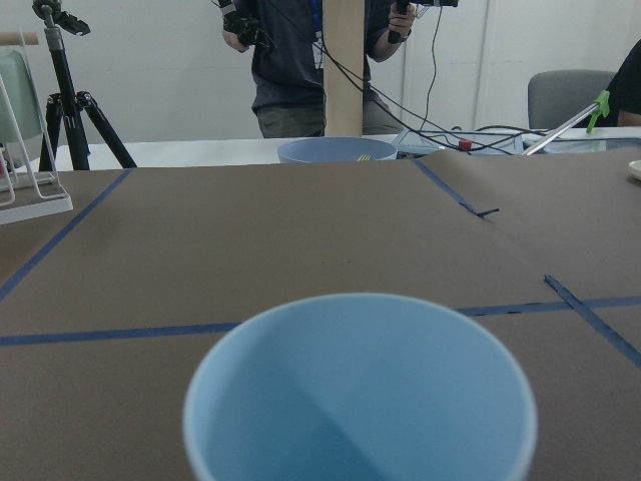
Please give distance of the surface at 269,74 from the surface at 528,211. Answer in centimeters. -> About 127.3 centimeters
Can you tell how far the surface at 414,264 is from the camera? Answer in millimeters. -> About 373 millimeters
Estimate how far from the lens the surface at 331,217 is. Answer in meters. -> About 0.467 meters
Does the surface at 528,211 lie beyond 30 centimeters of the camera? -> Yes
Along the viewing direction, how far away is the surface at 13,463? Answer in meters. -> About 0.204 meters
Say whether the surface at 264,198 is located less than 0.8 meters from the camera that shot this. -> Yes
